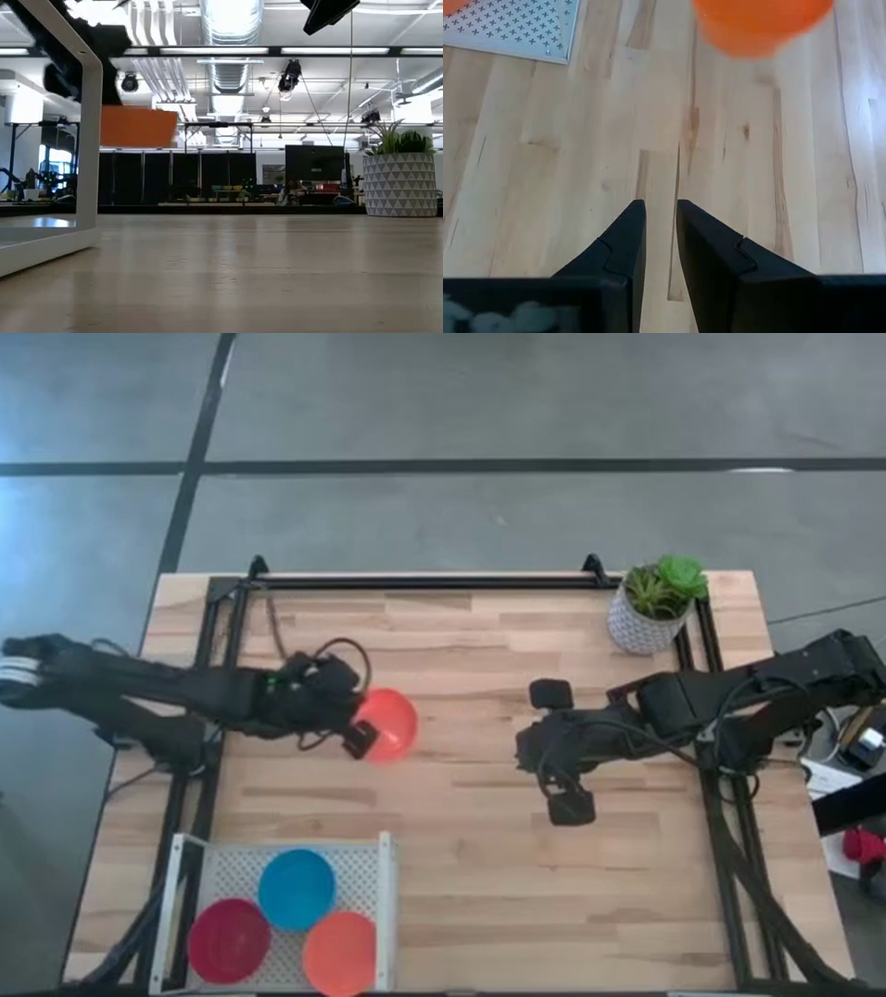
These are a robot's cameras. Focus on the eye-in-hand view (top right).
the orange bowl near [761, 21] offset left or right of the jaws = 10.1 centimetres right.
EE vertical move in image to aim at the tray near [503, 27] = Up.
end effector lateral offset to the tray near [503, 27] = 16.9 centimetres left.
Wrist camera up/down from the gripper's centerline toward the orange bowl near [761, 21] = Up.
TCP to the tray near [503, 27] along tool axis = 28.6 centimetres.
